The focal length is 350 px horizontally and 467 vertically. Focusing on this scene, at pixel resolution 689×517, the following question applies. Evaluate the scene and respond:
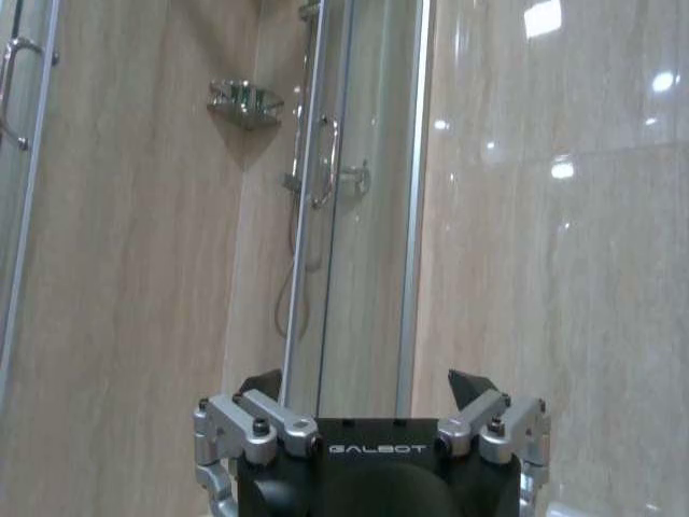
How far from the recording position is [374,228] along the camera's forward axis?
1.128 metres

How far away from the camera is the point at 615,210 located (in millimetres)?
802

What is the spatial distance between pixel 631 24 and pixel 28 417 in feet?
5.691

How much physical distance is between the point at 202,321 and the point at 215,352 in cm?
11.4

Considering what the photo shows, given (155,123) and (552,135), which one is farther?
(155,123)

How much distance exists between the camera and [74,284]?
3.418 ft

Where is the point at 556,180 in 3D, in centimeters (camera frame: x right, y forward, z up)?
(52.7, 87.5, 15.9)

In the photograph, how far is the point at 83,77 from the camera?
105.0 cm

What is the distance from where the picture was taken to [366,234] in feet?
3.748

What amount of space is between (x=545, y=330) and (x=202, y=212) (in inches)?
47.19

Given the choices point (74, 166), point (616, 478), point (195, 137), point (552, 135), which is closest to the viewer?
point (616, 478)

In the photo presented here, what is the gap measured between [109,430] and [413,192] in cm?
111.8

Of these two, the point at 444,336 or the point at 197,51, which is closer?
the point at 444,336

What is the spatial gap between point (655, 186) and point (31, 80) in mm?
1267

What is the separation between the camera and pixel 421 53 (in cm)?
108.7

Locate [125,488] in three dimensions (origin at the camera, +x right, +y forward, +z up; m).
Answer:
(-0.738, 1.151, -0.559)

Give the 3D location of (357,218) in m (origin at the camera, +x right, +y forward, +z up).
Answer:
(0.035, 1.167, 0.116)

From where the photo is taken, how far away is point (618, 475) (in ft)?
2.409

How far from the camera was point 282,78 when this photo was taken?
144.8cm

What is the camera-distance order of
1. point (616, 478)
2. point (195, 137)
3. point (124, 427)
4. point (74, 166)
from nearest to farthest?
1. point (616, 478)
2. point (74, 166)
3. point (124, 427)
4. point (195, 137)

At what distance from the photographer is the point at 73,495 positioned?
104.5 cm

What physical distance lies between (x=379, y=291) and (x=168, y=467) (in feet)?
3.001

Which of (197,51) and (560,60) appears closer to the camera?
(560,60)
